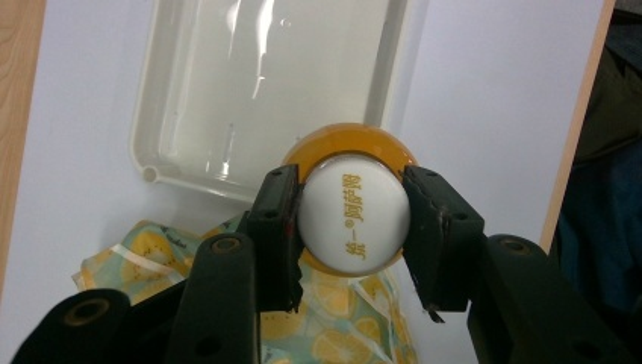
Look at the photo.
Ignore everything else; how wide is the round white cap located at (x=353, y=223)? Answer in a sentence.
Answer:
From the image, the width of the round white cap located at (x=353, y=223) is estimated at 31 mm.
